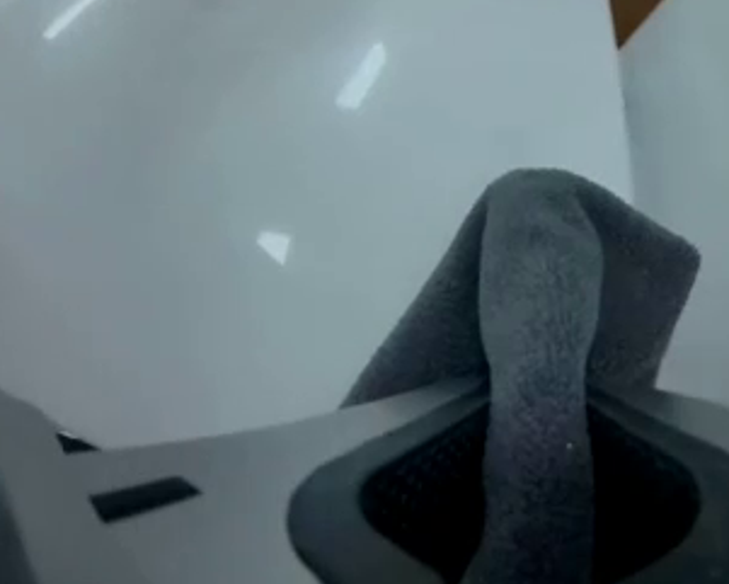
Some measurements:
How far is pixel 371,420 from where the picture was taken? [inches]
~3.5 inches.
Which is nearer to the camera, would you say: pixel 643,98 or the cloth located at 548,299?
The cloth located at 548,299.
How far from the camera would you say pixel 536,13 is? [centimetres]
~17.8 centimetres.
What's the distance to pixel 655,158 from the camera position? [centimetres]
~16.6 centimetres.
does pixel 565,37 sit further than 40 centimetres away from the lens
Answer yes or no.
No.
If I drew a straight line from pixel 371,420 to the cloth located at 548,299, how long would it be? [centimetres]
~5.4 centimetres.
